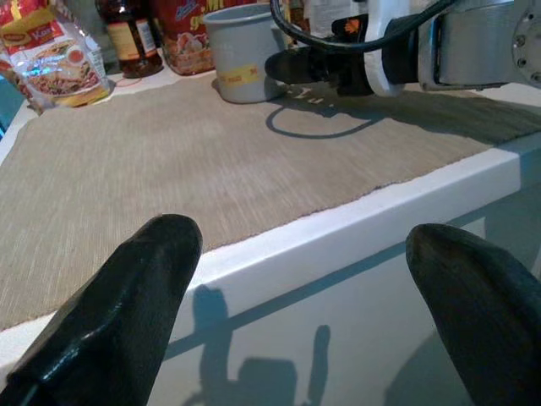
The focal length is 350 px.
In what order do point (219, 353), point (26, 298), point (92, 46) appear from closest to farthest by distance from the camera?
point (26, 298), point (219, 353), point (92, 46)

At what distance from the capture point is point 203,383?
0.245 m

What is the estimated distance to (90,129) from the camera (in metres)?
0.365

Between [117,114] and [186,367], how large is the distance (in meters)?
0.293

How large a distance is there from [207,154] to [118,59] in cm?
31.7

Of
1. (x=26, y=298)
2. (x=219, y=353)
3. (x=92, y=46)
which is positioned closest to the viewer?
(x=26, y=298)

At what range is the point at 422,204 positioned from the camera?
212 millimetres

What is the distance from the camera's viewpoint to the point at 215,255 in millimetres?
190

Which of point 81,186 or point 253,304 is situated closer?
point 253,304

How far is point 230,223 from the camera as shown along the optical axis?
0.685 feet

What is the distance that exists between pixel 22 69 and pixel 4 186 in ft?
0.620

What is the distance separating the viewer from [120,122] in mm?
373

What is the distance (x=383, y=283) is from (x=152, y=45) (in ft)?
1.480

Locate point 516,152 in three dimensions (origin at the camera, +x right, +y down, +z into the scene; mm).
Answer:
(162, -35, 229)

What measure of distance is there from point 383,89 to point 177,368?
0.241 m

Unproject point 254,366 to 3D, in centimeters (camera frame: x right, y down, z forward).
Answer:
(-1.4, 12.3, 26.2)

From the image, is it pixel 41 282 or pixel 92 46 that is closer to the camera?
pixel 41 282

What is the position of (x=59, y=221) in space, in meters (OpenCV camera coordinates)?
(-0.145, 0.011, 0.232)

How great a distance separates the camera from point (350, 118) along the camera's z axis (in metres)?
0.298

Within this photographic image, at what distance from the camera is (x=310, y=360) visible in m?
0.298

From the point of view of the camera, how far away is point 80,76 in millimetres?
423

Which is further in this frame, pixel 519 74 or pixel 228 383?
pixel 228 383

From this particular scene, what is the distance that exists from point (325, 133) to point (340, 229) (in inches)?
4.49
